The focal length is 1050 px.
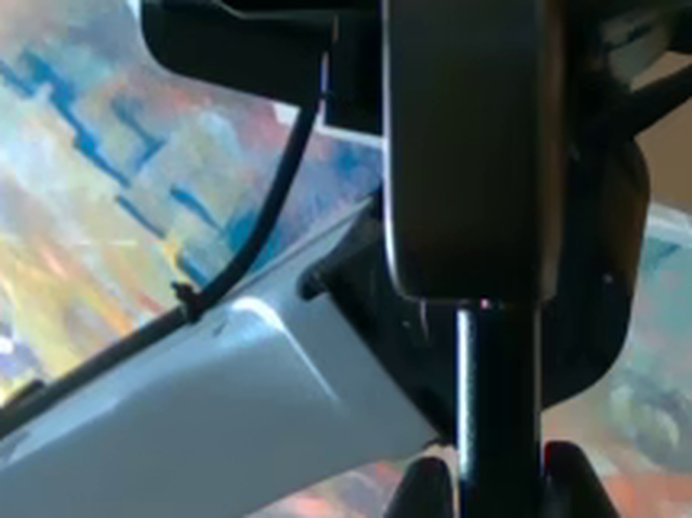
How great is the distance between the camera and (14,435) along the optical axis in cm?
32.9

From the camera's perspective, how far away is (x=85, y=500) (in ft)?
1.040

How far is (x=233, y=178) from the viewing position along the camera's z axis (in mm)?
1026

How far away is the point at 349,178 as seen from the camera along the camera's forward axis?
951 mm

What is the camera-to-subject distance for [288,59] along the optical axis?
23.8 cm

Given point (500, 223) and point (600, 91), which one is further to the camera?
point (600, 91)

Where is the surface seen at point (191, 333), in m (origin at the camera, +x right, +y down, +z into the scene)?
(-0.040, 0.019, 0.286)

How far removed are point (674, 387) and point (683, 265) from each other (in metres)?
0.150

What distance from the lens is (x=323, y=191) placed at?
0.974 meters

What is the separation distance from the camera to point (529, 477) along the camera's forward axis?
0.088 meters

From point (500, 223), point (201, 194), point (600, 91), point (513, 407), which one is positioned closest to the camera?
point (500, 223)

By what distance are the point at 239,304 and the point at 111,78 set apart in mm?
777

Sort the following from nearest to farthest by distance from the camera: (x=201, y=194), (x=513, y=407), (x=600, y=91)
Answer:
(x=513, y=407), (x=600, y=91), (x=201, y=194)

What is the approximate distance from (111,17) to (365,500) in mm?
629

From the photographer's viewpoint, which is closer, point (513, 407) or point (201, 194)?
point (513, 407)

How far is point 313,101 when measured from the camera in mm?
245

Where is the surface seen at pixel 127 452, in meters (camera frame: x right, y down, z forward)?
(-0.059, 0.052, 0.302)

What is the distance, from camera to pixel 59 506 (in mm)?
321

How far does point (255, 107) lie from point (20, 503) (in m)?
0.666

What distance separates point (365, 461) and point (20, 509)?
0.117 m

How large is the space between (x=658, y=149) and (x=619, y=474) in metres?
0.407

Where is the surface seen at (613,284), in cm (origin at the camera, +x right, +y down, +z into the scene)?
(6.3, 0.6, 24.1)
